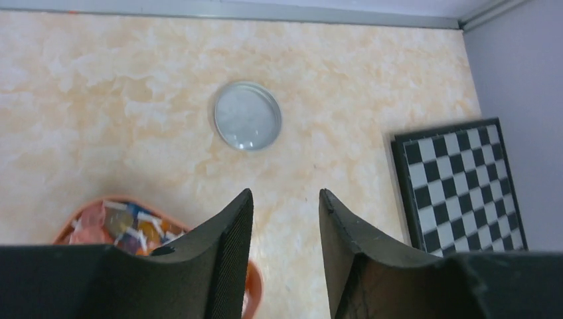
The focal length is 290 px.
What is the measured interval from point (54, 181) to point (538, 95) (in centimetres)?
77.8

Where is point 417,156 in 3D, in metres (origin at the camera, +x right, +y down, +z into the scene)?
(0.213, -0.005, 0.463)

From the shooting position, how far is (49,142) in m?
0.26

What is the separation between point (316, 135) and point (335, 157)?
0.04m

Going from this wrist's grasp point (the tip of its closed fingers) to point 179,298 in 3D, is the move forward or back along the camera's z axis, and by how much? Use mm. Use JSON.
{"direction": "back", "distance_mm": 97}

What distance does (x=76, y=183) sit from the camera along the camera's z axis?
0.27 m

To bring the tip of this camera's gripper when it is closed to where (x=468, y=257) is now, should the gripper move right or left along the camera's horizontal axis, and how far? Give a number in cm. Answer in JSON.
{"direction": "right", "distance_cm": 2.1}

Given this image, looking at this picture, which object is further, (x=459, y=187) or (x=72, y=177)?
(x=459, y=187)

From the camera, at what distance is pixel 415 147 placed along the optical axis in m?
0.46

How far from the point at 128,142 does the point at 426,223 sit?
1.420 ft

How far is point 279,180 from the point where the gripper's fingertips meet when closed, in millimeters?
215

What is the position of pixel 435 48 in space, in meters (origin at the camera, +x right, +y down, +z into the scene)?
(0.291, -0.216, 0.556)

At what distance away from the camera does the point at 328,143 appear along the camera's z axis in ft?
1.33

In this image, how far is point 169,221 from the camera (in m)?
0.26

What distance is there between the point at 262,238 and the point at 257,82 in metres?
0.19

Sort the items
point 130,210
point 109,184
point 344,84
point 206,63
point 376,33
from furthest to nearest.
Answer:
point 376,33
point 344,84
point 206,63
point 109,184
point 130,210

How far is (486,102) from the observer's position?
24.75 inches

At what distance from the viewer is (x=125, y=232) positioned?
0.805ft

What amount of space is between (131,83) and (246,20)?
6.57 inches

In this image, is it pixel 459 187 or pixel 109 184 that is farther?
pixel 459 187

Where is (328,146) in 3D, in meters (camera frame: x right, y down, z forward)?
(0.060, -0.018, 0.407)

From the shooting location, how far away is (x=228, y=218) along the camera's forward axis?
0.10 meters

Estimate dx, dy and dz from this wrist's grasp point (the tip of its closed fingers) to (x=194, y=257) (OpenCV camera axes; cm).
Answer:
(-2.0, 0.2, -8.7)

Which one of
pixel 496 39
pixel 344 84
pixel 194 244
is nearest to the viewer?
pixel 194 244

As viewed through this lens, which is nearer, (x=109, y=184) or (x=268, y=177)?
(x=109, y=184)

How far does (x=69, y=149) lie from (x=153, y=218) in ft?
0.34

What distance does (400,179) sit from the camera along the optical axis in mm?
458
